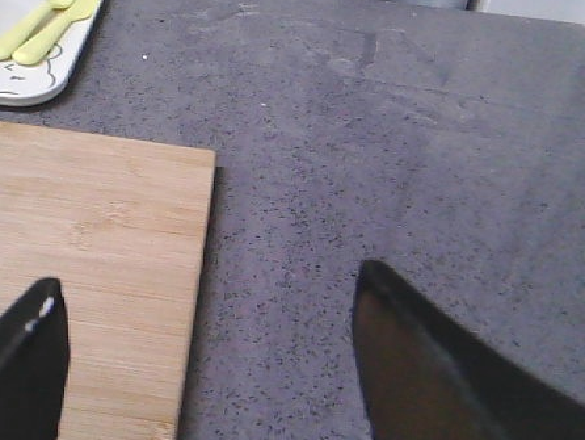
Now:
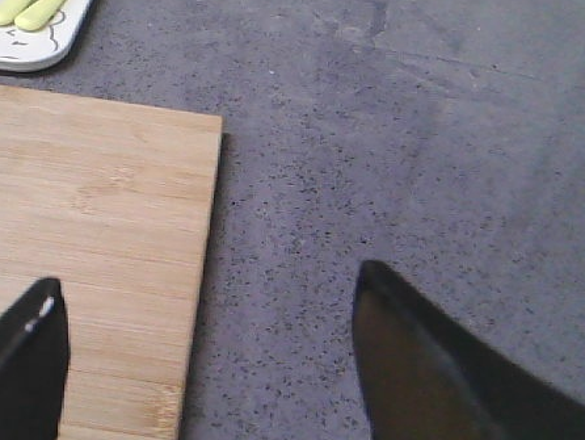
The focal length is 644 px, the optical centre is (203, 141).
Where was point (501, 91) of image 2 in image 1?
[488, 122]
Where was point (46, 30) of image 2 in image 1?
[43, 65]
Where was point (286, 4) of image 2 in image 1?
[278, 36]
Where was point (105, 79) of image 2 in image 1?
[101, 113]
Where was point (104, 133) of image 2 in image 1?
[99, 168]
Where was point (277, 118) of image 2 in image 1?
[269, 151]
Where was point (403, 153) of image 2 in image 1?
[392, 185]
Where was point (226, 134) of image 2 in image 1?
[219, 168]
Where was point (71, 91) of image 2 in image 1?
[68, 126]
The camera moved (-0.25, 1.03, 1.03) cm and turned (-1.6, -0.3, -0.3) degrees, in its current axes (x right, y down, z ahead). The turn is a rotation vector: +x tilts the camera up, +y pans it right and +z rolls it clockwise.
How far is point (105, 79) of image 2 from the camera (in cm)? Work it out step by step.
Same point in image 1: (101, 113)
Lens distortion: small
With the camera's turn undone = (101, 113) rotated by (1.6, 0.3, 0.3) degrees = (104, 94)
Parallax in y = 94 - 79 = 15 px
Pixels from centre = 94 - 141 = -47 px
Depth = (focal length * move down - pixels from centre * move ahead) / parallax = (644 * 1.03 - (-47) * 1.03) / 15 = (663.32 - (-48.41)) / 15 = 711.73 / 15 = 47.4 cm
